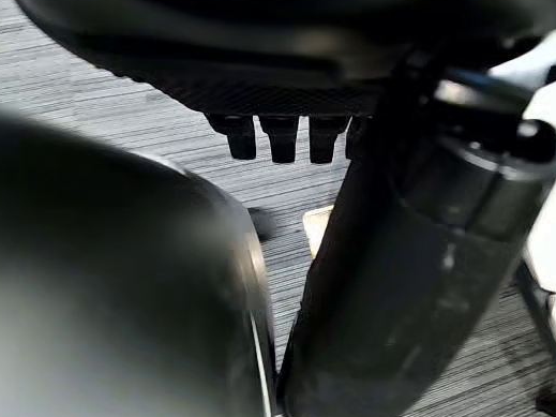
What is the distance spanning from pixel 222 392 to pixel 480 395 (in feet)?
2.314

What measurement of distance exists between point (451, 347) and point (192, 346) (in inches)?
2.06

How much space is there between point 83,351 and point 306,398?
1.90 inches

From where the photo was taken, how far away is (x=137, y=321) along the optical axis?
70mm

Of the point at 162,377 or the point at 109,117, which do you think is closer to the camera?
the point at 162,377

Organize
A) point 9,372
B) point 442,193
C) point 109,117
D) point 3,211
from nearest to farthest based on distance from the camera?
point 442,193, point 9,372, point 3,211, point 109,117

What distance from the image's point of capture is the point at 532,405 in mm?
578

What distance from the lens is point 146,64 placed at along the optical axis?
0.062 meters

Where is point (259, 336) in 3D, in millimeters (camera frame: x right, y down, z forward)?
(-4, 32, 83)

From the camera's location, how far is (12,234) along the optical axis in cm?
9.4

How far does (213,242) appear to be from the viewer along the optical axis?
8.7cm

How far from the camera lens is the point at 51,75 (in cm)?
64.0

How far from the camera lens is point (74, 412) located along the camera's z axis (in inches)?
2.80

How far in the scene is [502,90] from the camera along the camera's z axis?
0.044 metres

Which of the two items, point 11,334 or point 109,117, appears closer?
point 11,334

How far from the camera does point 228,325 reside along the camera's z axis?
0.076m

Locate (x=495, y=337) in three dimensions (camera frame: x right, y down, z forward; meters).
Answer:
(0.420, 0.249, 0.594)

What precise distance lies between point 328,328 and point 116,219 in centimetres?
7.7

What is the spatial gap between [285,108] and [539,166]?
2.16 inches

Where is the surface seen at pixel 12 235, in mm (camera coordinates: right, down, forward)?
(-70, 7, 94)

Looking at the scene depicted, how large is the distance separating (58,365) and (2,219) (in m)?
0.051

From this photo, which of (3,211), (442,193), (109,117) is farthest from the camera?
(109,117)

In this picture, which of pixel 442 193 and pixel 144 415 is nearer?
pixel 442 193
